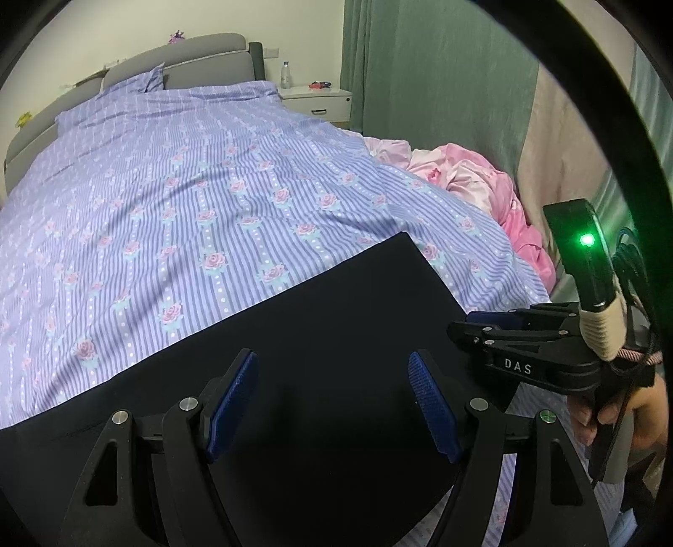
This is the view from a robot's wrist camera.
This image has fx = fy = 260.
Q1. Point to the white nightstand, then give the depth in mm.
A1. [319, 101], 1318 millimetres

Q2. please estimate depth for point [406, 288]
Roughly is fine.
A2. About 223 millimetres.

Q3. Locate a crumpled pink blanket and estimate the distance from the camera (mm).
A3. [484, 185], 634 millimetres

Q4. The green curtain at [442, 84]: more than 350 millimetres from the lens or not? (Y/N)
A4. Y.

